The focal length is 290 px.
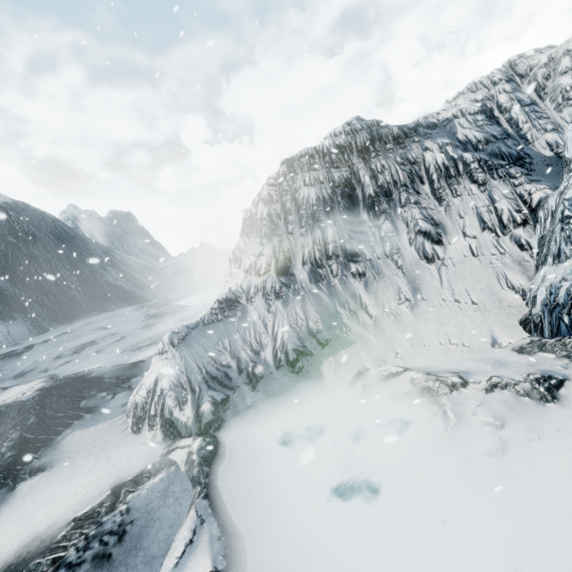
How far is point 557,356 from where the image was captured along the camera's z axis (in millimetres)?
3533

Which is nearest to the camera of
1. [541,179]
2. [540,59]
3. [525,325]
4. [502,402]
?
[502,402]

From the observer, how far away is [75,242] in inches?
969

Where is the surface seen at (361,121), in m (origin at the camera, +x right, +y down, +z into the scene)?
(2.26, -4.91, 8.56)

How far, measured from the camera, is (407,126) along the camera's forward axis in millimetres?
8617

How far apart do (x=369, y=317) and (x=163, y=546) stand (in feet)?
14.9

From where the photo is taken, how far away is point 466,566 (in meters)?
2.19

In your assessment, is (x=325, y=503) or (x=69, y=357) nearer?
(x=325, y=503)

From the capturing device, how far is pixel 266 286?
21.9ft

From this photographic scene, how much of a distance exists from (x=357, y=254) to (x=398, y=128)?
436 centimetres

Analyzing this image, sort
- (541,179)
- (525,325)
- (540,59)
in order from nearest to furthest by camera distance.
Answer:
1. (525,325)
2. (541,179)
3. (540,59)

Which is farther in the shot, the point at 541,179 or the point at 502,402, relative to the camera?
the point at 541,179

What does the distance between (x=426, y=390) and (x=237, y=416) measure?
2.78 metres

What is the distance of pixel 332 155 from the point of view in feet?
26.5

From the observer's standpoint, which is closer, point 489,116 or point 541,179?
point 541,179

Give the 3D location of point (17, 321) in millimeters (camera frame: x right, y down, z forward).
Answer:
(-16566, 2178, 17641)

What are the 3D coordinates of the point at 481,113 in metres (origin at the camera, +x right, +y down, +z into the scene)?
(5.72, -5.06, 8.38)

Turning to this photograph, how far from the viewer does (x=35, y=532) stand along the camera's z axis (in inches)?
129

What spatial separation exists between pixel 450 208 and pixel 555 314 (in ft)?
11.3

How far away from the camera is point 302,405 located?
4434 millimetres

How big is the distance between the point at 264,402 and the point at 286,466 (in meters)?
1.22

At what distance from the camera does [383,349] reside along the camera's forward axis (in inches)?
198

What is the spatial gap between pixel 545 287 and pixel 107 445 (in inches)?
289
